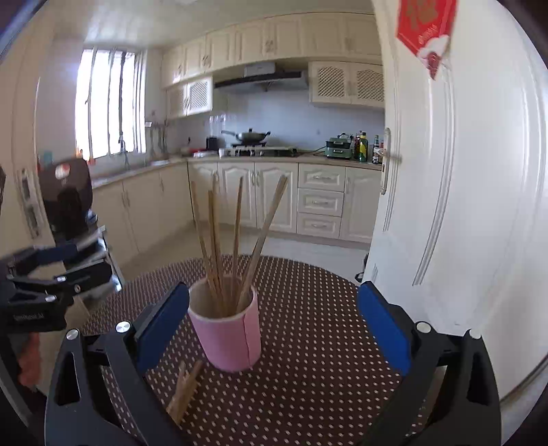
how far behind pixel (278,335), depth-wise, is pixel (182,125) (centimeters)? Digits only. 213
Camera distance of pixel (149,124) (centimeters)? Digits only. 194
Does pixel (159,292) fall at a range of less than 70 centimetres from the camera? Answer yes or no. yes
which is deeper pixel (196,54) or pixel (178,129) pixel (178,129)
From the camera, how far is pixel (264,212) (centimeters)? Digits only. 197
